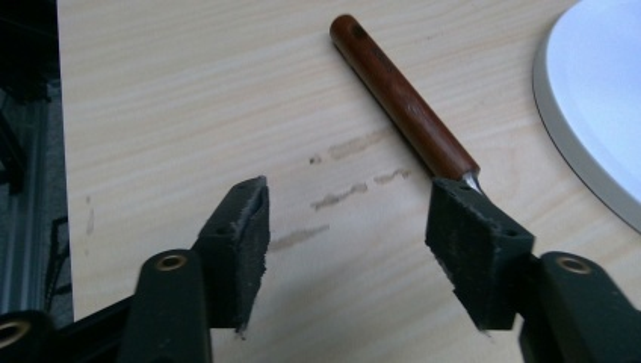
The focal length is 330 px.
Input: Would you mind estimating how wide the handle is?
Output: 0.7 in
